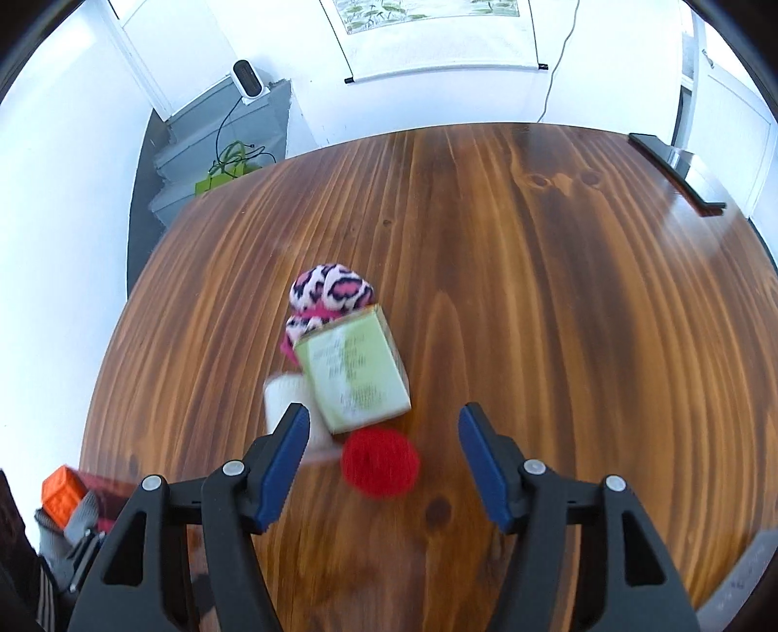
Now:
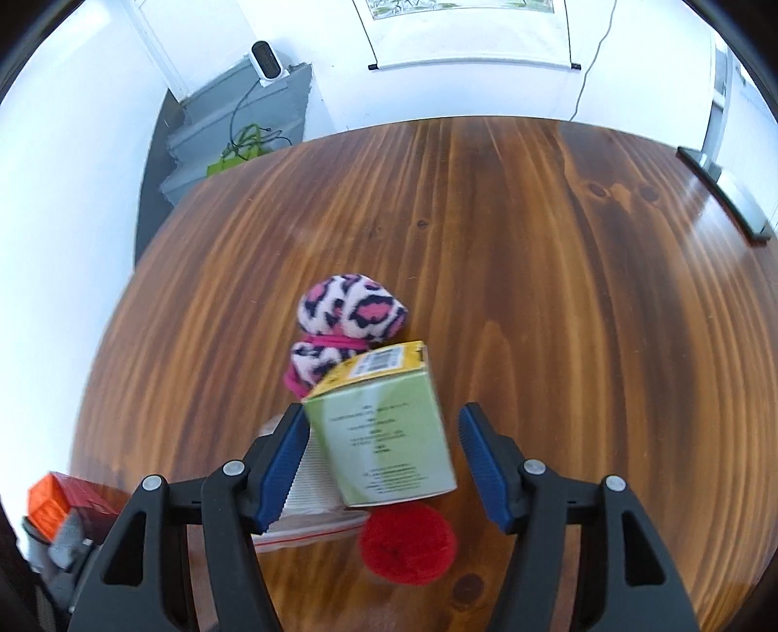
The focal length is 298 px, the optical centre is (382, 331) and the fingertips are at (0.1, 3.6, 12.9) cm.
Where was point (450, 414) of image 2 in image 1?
[410, 364]
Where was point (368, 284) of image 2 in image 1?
[342, 269]
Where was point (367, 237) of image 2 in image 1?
[343, 236]
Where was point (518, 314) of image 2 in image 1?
[463, 284]
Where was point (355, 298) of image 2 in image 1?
[331, 279]
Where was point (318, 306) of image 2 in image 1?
[304, 288]
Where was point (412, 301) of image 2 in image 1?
[379, 282]
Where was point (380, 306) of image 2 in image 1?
[350, 284]
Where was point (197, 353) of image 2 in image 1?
[204, 341]
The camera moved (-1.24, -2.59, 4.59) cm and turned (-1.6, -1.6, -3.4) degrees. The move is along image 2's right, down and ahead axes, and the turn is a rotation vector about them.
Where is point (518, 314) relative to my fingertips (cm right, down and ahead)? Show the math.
Match in image 1: (463, 284)
Lens distortion: too large to triangulate
Depth ≈ 16.0 cm
Right of the camera ≈ 7.9 cm
Down from the camera ≈ -1.0 cm
From the fingertips = (right, down, depth) − fingertips = (7.9, -1.0, 16.0) − (0.1, 3.6, 12.9) = (7.8, -4.6, 3.1) cm
Between the fingers? no
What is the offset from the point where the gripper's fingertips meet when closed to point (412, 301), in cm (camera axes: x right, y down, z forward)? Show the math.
Match in image 1: (379, 282)
Lens distortion: small
With the camera's turn undone = (379, 282) rotated by (1.6, 1.6, 3.4) degrees = (390, 274)
Shift in y = 274 − 301 = -27 px
Pixels from centre = 274 − 331 = -57 px
Depth = (focal length × move down − pixels from centre × move ahead) ÷ shift = (298 × (-2.59) − (-57) × 4.59) ÷ (-27) = (-771.82 − (-261.63)) ÷ (-27) = -510.19 ÷ (-27) = 18.9 cm
Right of the camera = (x − centre x) × depth ÷ focal length = (412 − 382) × 18.9 ÷ 298 = 1.9 cm
Down from the camera = (y − centre y) × depth ÷ focal length = (301 − 331) × 18.9 ÷ 298 = -1.9 cm
From the fingertips = (right, down, depth) − fingertips = (1.9, -1.9, 18.9) − (0.1, 3.6, 12.9) = (1.8, -5.5, 6.0) cm
Between the fingers? no
